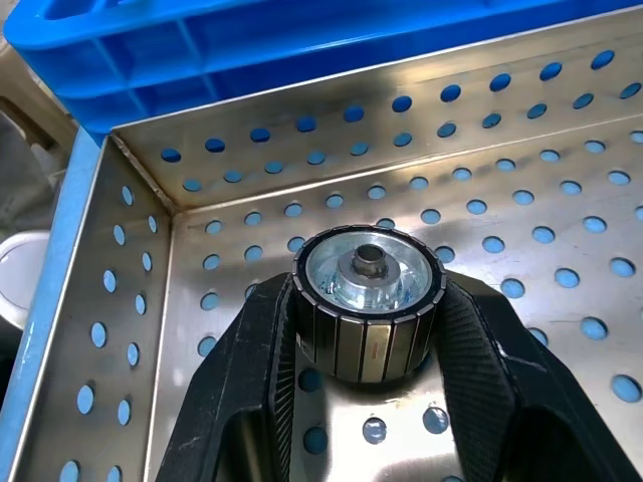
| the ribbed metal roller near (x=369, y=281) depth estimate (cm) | 8.7 |
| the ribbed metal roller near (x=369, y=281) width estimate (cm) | 2.9 |
